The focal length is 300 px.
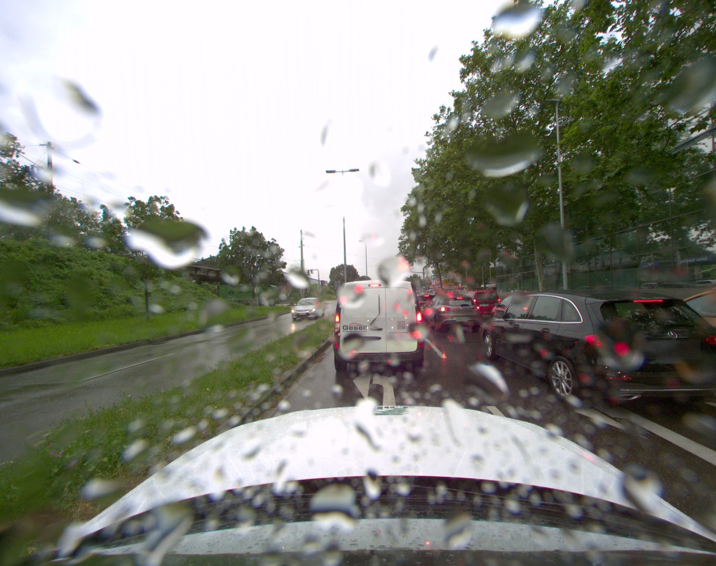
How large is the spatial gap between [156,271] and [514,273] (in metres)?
40.6

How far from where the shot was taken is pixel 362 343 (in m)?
5.56

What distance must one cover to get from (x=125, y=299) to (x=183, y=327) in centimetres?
1036

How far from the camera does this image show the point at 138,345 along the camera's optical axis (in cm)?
1250

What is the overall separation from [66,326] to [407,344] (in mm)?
18250

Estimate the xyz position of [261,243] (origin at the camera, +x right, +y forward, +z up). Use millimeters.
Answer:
(-10002, 32895, 4068)

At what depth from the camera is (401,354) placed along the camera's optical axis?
17.8ft

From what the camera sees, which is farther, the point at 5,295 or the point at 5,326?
the point at 5,295

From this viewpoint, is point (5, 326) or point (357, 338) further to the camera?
point (5, 326)

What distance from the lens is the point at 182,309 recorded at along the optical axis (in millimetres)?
25819

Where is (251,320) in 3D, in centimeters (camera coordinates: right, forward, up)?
(-761, 2267, -274)

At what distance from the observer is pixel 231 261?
107ft

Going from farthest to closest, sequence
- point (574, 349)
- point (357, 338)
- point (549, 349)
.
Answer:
point (357, 338), point (549, 349), point (574, 349)

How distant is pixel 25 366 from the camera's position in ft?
28.9

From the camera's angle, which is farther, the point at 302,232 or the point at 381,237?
the point at 302,232

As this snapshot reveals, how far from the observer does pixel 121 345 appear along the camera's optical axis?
12.0 meters

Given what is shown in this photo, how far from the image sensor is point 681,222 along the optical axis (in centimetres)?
2484

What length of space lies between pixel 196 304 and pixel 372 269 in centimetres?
2805

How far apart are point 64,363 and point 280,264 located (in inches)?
964

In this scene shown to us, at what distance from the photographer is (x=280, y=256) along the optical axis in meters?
34.0

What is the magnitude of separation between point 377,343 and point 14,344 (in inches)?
521

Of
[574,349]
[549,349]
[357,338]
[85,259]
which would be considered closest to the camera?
[574,349]

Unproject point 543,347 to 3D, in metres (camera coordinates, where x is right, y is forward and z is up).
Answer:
(2.75, 4.26, -0.94)
